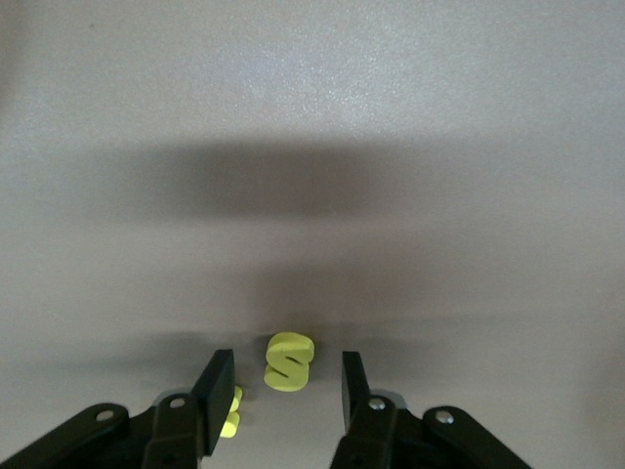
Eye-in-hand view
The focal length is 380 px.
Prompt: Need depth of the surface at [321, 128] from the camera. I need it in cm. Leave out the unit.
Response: 14.3

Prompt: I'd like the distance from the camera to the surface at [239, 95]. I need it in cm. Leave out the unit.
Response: 14.0

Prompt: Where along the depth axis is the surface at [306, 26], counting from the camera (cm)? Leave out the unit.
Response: 13.4

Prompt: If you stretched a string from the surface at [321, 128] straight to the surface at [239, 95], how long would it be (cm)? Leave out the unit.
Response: 3.3

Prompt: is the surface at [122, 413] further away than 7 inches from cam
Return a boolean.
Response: false

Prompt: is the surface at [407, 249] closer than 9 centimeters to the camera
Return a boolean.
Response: false

